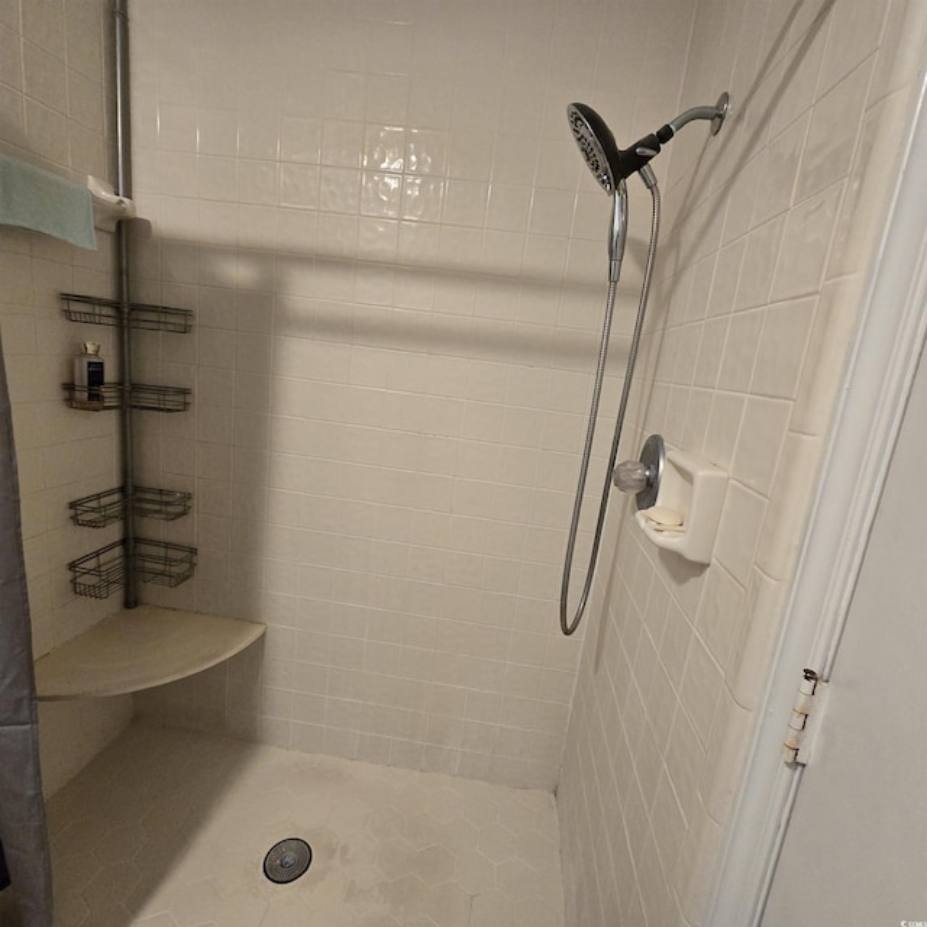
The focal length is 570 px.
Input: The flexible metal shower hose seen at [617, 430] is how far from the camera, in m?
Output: 0.987 metres
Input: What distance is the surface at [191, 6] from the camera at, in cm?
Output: 114.5 centimetres
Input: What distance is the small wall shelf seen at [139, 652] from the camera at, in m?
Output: 1.268 metres
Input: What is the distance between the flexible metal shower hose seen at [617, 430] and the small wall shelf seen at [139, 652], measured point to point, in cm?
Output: 112.6 centimetres
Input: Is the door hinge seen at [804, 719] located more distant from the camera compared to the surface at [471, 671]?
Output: no
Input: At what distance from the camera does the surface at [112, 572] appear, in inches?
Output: 53.1 inches
